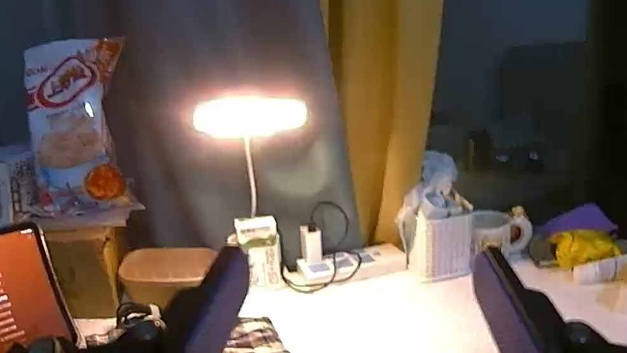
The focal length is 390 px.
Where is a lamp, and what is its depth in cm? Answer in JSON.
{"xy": [232, 117], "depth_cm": 48.9}
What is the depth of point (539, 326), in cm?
7.6
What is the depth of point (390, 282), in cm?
63.9
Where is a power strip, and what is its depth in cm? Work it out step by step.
Position in the image: (380, 260)
Edge pixels: (295, 274), (405, 256)
Span in the image = sqrt((405 - 295)^2 + (274 - 256)^2) = 111 px
Actual span ≈ 19.8 cm
Depth = focal length * actual span / span in the image = 390 * 19.8 / 111 = 69.6 cm
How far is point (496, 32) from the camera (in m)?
0.926
